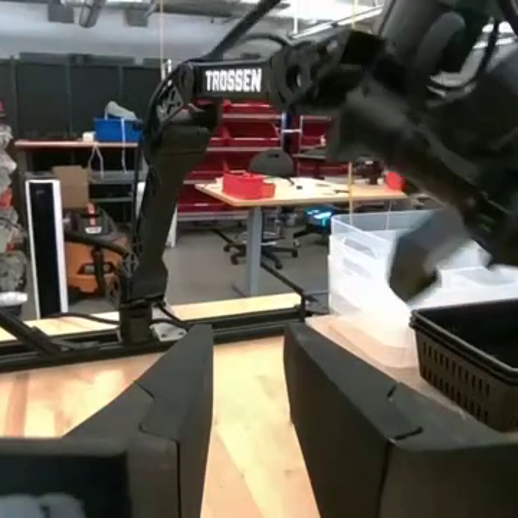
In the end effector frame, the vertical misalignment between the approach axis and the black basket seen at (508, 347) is 7 inches down.
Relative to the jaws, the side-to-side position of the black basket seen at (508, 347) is 11 inches to the right.
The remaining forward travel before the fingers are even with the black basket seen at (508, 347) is 11 inches.
